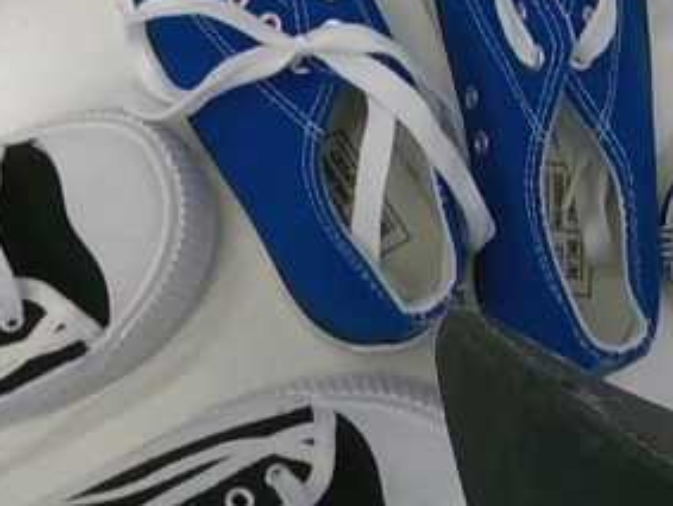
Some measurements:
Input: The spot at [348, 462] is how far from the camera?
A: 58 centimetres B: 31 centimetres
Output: B
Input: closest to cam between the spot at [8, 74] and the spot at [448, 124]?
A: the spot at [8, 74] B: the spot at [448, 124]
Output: B
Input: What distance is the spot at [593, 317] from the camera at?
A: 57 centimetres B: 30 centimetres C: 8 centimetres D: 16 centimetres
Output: B
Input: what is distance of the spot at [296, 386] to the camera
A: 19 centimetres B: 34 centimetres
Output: B
